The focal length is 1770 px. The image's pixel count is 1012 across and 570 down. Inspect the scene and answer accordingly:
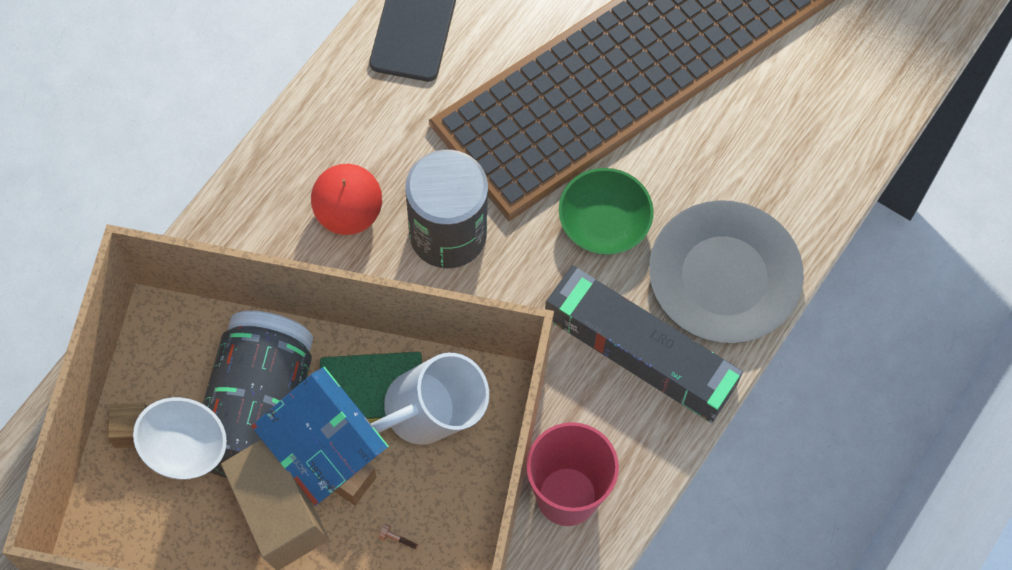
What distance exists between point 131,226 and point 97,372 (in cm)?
102.5

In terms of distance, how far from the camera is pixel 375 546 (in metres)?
1.57

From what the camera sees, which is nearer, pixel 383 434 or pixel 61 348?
pixel 383 434

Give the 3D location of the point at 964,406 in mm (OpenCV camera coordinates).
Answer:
(576, 153, 2227)

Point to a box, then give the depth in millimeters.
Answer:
(642, 343), 1607 millimeters

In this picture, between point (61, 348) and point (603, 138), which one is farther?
point (61, 348)

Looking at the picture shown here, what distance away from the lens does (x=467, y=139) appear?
1711 millimetres

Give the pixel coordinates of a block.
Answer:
[123, 423]

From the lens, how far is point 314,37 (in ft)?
8.92

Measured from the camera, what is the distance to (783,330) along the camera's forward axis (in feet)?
5.45

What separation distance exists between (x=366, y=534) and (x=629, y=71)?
524mm

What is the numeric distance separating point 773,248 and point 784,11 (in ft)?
0.84

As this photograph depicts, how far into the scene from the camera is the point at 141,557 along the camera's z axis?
1.56 metres

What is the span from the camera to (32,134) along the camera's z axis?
2.65 metres

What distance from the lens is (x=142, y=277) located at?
164.4 centimetres

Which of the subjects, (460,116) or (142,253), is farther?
(460,116)

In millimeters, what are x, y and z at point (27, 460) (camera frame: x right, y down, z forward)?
(-432, 158, 1599)

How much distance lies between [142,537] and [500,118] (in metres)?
0.52

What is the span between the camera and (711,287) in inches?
65.77
